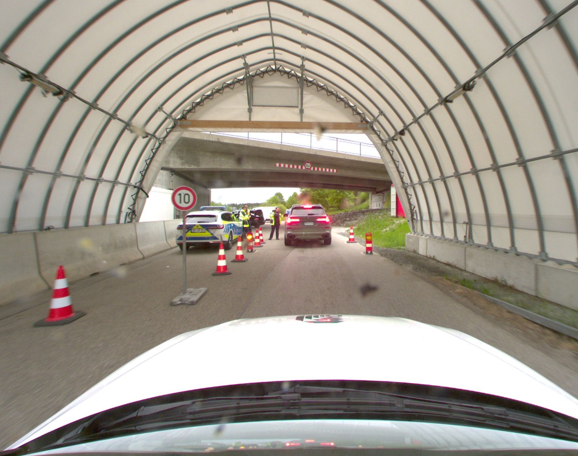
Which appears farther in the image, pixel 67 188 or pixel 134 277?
pixel 67 188

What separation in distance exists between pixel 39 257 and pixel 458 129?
921 cm

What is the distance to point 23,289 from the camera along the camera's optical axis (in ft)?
18.6

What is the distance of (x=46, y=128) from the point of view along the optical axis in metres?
6.36

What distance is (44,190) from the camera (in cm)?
698

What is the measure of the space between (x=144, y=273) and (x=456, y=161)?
824 centimetres

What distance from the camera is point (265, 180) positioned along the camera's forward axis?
93.7 ft

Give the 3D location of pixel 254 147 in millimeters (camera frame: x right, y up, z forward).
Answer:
(-2329, 5619, 19997)

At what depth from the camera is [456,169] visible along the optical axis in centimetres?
690

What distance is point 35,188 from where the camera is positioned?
675 cm

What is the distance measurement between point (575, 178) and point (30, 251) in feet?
31.4

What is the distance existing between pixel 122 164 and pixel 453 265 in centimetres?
1008

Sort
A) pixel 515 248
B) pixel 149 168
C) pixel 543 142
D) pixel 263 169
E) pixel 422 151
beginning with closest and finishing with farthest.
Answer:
pixel 543 142 → pixel 515 248 → pixel 422 151 → pixel 149 168 → pixel 263 169

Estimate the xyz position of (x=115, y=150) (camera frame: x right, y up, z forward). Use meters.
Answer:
(-4.96, 2.25, 8.66)

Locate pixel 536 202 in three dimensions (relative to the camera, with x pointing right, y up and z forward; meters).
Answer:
(4.57, 0.46, 4.80)

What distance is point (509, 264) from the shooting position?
5.36 meters

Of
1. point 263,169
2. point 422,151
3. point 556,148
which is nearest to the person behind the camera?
point 556,148

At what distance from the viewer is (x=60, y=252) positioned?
662cm

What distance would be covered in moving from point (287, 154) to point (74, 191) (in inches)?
633

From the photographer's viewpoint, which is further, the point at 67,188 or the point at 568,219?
the point at 67,188

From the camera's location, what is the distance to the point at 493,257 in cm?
579

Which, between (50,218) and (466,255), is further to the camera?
(50,218)

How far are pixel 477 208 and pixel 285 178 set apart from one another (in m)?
23.0
